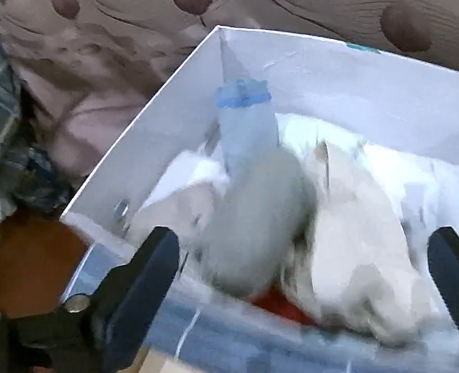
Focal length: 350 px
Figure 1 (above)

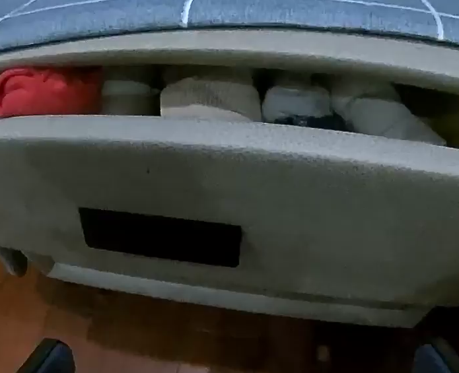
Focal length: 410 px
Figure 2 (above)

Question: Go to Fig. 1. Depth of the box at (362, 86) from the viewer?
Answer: 29.3 cm

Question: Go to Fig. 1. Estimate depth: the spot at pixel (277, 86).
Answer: 33.9 cm

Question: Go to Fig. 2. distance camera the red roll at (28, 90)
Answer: 21.6 cm

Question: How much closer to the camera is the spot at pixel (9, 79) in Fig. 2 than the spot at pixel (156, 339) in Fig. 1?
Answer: 4.9 cm

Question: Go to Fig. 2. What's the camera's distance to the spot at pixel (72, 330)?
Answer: 57.8 cm

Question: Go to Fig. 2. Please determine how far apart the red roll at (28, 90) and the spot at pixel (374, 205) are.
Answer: 20.2 cm

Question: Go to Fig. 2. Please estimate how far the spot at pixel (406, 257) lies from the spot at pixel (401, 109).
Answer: 11.3 cm

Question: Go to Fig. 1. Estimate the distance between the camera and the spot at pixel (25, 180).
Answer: 79.0 cm

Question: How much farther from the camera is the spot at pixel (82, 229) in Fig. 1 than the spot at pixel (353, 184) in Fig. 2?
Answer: 4.6 cm

